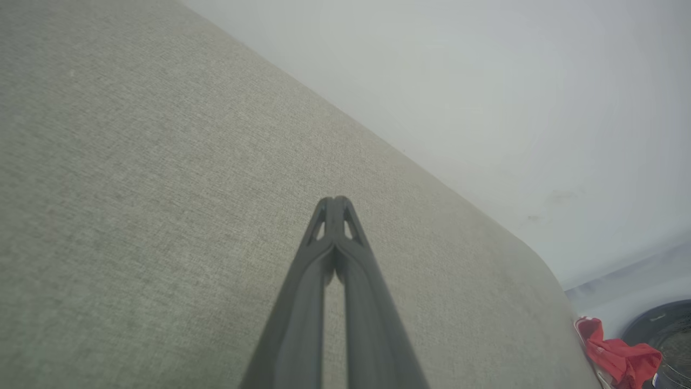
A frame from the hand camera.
1. At what distance from the camera does the spot at pixel (563, 149) appear in mm? A rough figure will do.
Approx. 647 mm.
2. Who is nearer to the camera, the spot at pixel (388, 230) or the spot at pixel (411, 118)?
The spot at pixel (388, 230).
3. In three-dimensional space, how far apart are the spot at pixel (563, 149) and the spot at pixel (388, 230) in mm? A rough figure will do.
Approx. 633 mm.
4. Along the viewing direction, how far away is the spot at pixel (205, 317) in mm? A rough figure will do.
Approx. 144 mm.
5. Checking: how far is the spot at pixel (140, 28) from my camera right now in mm? A rough figure will do.
Approx. 263 mm.
6. What's the range from the camera to the spot at pixel (82, 198) in mm? A rough figure will do.
Approx. 140 mm.
7. In this picture, how far from the camera is the spot at pixel (367, 115) in mm? A rough figure will do.
Approx. 622 mm.
8. Next, the distance between the spot at pixel (411, 118) and the spot at pixel (82, 198). Use mm. A rough figure will do.
Approx. 588 mm.
